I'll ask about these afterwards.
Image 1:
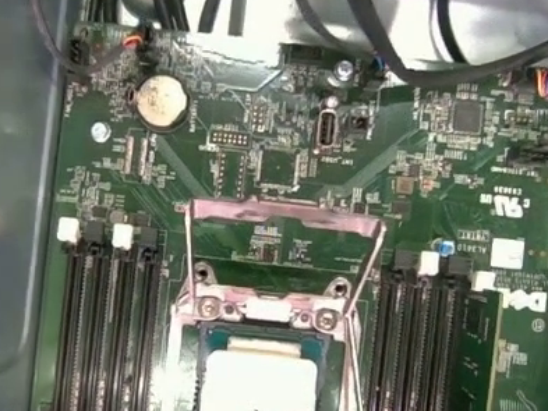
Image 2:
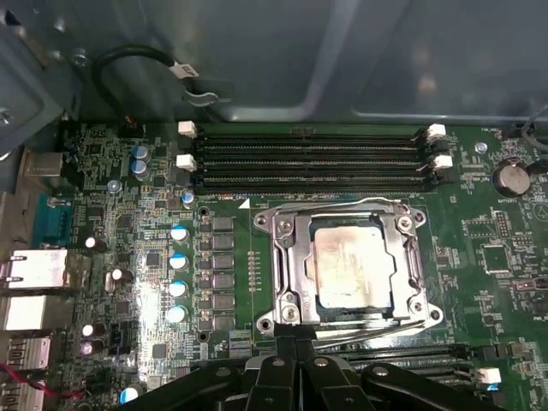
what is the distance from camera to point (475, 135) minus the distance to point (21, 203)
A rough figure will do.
By about 66 millimetres.
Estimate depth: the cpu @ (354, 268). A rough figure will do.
The camera is 184 millimetres from the cpu @ (354, 268).
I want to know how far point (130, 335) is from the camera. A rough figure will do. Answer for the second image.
I'd say 171 millimetres.
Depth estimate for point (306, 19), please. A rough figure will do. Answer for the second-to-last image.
I'd estimate 242 millimetres.
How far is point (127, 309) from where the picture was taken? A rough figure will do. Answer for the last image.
Maybe 174 millimetres.
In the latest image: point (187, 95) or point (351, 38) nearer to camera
Closer: point (351, 38)
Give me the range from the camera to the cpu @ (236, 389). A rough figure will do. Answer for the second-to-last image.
212 millimetres, roughly.
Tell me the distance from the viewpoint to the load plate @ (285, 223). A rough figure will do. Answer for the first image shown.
The depth is 223 millimetres.
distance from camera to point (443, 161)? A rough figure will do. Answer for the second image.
197 millimetres or so.
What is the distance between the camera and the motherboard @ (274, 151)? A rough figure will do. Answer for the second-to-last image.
The motherboard @ (274, 151) sits about 226 millimetres away.
